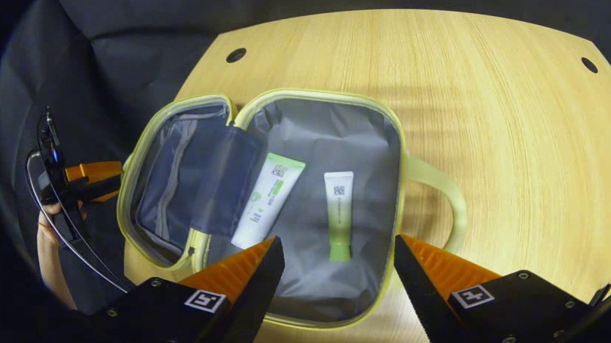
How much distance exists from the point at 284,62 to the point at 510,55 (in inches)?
18.23

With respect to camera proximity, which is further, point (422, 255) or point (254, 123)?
point (254, 123)

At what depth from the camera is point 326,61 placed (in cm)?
39.0

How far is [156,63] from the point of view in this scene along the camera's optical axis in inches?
21.50

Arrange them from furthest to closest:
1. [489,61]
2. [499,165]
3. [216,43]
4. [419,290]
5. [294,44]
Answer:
[216,43]
[294,44]
[489,61]
[499,165]
[419,290]

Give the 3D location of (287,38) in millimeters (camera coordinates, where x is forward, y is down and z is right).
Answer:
(449, -333, -48)

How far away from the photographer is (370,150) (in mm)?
290

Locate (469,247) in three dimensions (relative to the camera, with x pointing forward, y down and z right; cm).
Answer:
(22.4, 11.4, 19.4)

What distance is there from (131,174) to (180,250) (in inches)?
7.08

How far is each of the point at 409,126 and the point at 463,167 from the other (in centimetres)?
10.1

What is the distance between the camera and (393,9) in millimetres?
388

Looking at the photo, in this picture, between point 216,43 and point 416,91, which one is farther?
point 216,43

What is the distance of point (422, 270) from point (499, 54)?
0.47 meters

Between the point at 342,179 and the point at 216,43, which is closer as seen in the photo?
the point at 342,179

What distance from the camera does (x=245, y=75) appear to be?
1.458 feet

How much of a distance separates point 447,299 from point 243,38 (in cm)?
65.8

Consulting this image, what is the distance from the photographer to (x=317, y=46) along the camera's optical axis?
1.347 feet

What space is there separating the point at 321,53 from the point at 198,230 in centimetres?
40.1

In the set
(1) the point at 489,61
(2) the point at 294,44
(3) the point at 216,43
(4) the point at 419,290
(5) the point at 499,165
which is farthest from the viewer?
(3) the point at 216,43

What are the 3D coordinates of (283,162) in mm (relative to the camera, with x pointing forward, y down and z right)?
(323, -14, -30)

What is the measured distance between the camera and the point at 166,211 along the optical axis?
335 mm

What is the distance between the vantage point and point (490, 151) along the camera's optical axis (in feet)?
0.82

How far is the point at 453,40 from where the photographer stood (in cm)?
31.9
